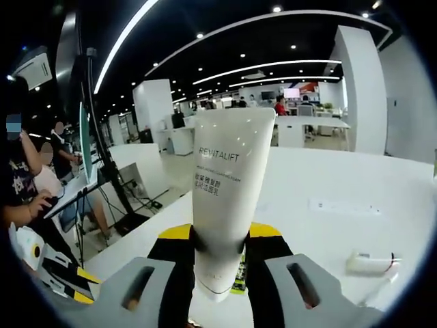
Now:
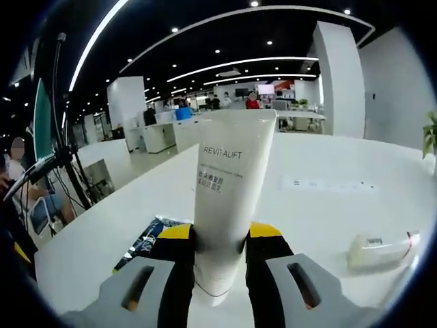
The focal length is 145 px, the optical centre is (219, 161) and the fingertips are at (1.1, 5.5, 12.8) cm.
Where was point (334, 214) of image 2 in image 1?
[341, 233]
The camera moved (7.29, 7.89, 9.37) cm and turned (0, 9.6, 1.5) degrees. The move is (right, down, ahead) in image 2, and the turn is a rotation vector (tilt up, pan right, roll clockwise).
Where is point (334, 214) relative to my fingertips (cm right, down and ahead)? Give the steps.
Same point in image 1: (341, 233)
Lens distortion: too large to triangulate
Depth by eye ≈ 18.5 cm
Right of the camera ≈ 20.6 cm
Down from the camera ≈ 9.7 cm
Offset = (right, down, depth) - fingertips = (20.6, 9.7, 18.5) - (1.1, 5.5, 12.8) = (19.5, 4.2, 5.7) cm
Between the fingers? no
